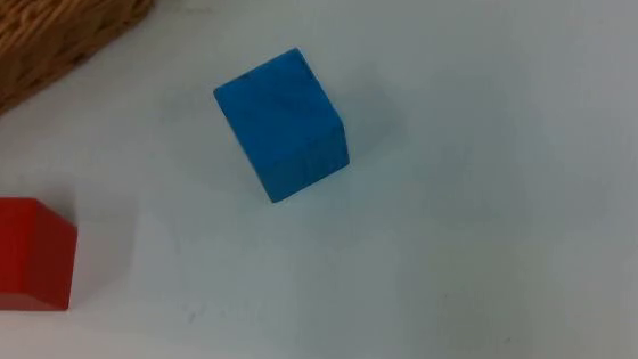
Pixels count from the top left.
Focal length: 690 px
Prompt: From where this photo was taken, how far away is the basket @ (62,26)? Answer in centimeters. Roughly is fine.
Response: 36 centimeters

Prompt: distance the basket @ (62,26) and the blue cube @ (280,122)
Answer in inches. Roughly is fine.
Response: 5 inches

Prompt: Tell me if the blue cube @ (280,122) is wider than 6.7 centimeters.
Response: no

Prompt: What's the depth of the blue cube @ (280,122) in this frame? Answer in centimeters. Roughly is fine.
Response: 35 centimeters

